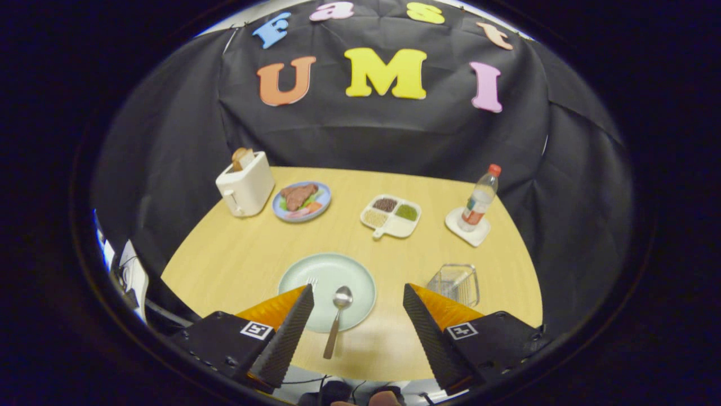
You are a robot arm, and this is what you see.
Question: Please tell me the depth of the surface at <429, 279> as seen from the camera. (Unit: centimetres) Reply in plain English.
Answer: The distance from the camera to the surface at <429, 279> is 35.9 centimeters.

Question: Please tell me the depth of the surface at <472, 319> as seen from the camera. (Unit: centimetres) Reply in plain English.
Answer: The distance from the camera to the surface at <472, 319> is 7.0 centimeters.

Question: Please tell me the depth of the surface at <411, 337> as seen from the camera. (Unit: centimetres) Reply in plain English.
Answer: The distance from the camera to the surface at <411, 337> is 24.0 centimeters.

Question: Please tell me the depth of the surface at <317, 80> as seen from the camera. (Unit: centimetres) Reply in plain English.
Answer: The distance from the camera to the surface at <317, 80> is 58.4 centimeters.

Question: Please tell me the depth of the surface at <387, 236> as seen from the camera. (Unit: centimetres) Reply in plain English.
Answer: The distance from the camera to the surface at <387, 236> is 47.5 centimeters.

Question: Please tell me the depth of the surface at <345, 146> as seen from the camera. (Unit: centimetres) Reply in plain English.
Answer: The distance from the camera to the surface at <345, 146> is 78.7 centimeters.

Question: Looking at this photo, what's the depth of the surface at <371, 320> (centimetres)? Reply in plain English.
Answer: Relative to the camera, the surface at <371, 320> sits at a depth of 27.7 centimeters.

